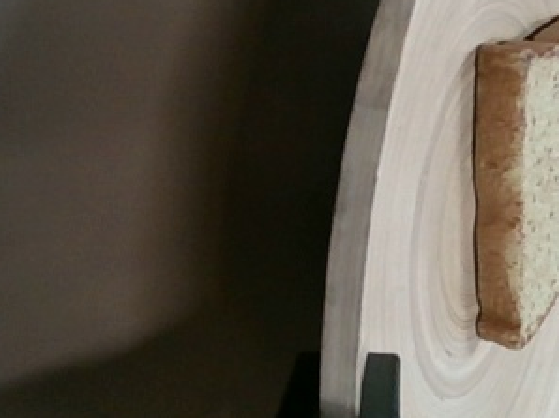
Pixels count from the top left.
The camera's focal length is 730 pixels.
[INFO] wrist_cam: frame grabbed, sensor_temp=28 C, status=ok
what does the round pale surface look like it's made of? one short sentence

It looks like light-coloured wood with visible grain.

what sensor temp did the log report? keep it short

28 C

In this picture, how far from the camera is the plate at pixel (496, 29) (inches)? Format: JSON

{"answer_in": 9.8}

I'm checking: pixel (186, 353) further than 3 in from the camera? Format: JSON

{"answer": true}

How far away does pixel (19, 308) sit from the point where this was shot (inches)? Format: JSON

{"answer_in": 6.0}

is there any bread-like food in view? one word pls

Yes

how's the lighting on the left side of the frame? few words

Dim, mostly in shadow

